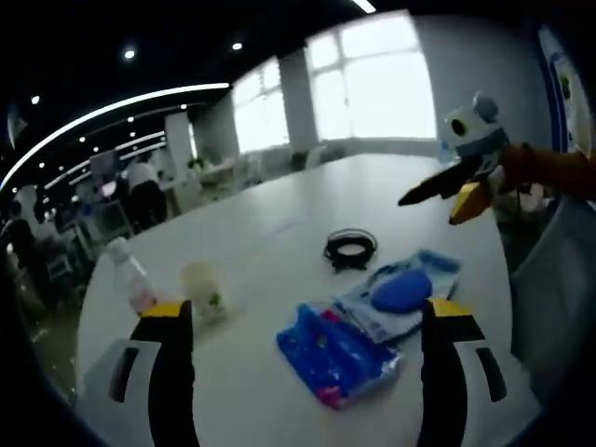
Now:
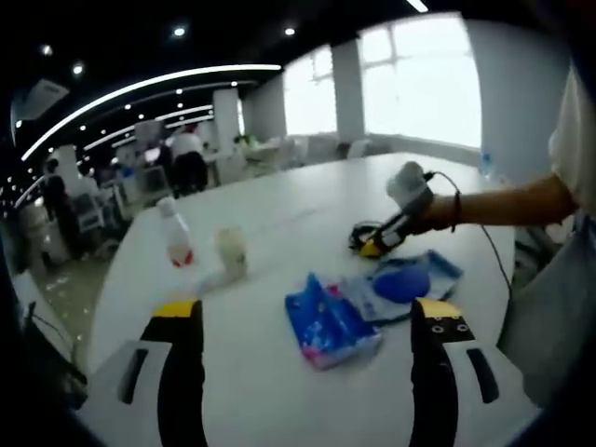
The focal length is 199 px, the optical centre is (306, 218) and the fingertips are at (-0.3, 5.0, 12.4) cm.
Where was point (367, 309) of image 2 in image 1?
[376, 330]
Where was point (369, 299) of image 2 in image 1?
[373, 318]
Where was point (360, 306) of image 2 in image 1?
[367, 328]
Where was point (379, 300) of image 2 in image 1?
[384, 316]
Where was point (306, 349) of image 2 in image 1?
[320, 393]
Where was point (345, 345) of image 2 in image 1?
[365, 378]
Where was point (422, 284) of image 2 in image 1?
[423, 287]
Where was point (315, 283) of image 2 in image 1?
[308, 314]
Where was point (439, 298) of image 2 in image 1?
[445, 296]
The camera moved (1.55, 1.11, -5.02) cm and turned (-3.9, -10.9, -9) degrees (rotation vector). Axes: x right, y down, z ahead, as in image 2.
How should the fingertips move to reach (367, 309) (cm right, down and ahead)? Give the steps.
Match in image 1: (376, 330)
Lens distortion: large, but it mostly cancels out here
With the camera's turn undone = (376, 330) rotated by (3.9, 10.9, 9) degrees = (399, 334)
Parallax in x = 399 - 367 = 32 px
Pixels from centre = 399 - 306 = 93 px
Depth = (focal length * move right - pixels from centre * move ahead) / parallax = (199 * 1.55 - 93 * (-5.02)) / 32 = (308.45 - (-466.86)) / 32 = 775.31 / 32 = 24.2 cm
Right of the camera ~ 8.5 cm
Down from the camera ~ 12.5 cm
Offset = (right, down, depth) - fingertips = (8.5, 12.5, 24.2) - (-0.3, 5.0, 12.4) = (8.8, 7.5, 11.8) cm
Between the fingers? no
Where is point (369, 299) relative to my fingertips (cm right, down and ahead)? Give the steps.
Match in image 1: (373, 318)
Lens distortion: large, but it mostly cancels out here
With the camera's turn undone = (373, 318) rotated by (3.9, 10.9, 9) degrees = (398, 321)
Parallax in x = 398 - 369 = 29 px
Pixels from centre = 398 - 306 = 92 px
Depth = (focal length * move right - pixels from centre * move ahead) / parallax = (199 * 1.55 - 92 * (-5.02)) / 29 = (308.45 - (-461.84)) / 29 = 770.29 / 29 = 26.6 cm
Right of the camera ~ 9.3 cm
Down from the camera ~ 11.9 cm
Offset = (right, down, depth) - fingertips = (9.3, 11.9, 26.6) - (-0.3, 5.0, 12.4) = (9.6, 6.9, 14.2) cm
Between the fingers? no
